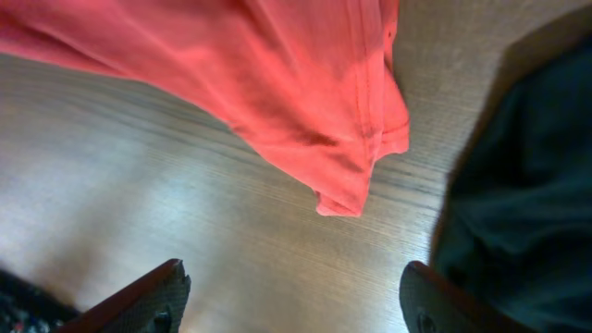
- Straight-line distance, gripper fingertips to the red fabric at x=278, y=63?
- 131 millimeters
- How far away along the pointing direction is the black garment at x=514, y=249 from the gripper fingertips?
- 59 millimeters
- Which way, and how far, should the hand shift sideways to be centered on the black garment at x=514, y=249?
- 122 millimeters to the right
